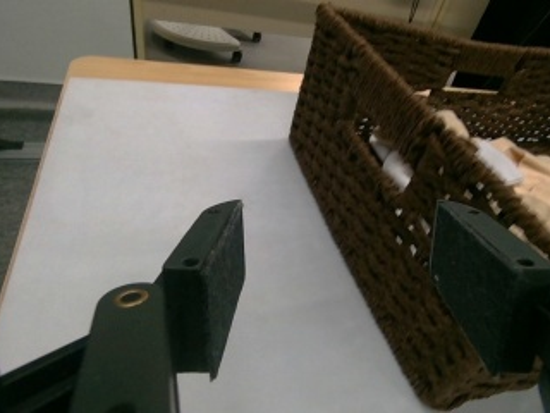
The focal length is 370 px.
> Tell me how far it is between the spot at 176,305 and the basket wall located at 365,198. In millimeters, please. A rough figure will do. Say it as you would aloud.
One hundred eighty millimetres
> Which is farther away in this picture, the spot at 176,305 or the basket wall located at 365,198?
The basket wall located at 365,198
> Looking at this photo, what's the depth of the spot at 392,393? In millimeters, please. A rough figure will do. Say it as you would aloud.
Two hundred four millimetres
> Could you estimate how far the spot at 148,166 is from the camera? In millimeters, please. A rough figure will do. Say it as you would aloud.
Three hundred six millimetres
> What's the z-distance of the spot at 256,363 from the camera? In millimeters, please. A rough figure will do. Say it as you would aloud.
Two hundred six millimetres
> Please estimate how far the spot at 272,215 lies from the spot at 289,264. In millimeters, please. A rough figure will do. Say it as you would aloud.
Forty-six millimetres
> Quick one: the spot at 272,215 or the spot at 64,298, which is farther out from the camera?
The spot at 272,215
